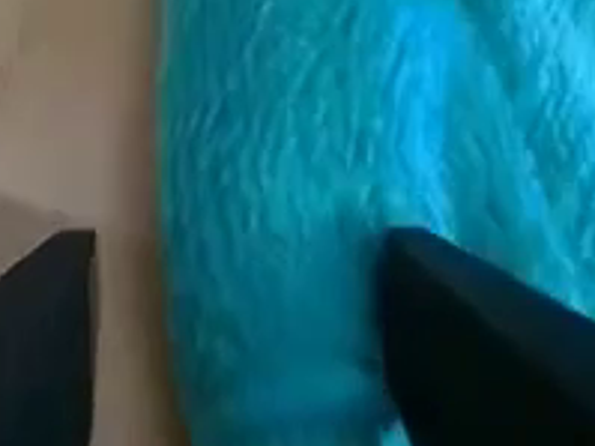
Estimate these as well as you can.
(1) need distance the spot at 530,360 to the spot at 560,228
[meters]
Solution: Somewhere around 0.063 meters.
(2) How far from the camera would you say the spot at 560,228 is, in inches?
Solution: Somewhere near 5.4 inches.
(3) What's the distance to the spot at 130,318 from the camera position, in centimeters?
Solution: It's roughly 11.6 centimeters from the lens.
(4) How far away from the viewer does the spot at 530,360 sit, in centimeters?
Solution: Looks like 7.8 centimeters.
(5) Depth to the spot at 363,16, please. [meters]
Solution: 0.119 meters.
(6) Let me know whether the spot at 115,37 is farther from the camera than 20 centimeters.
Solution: no
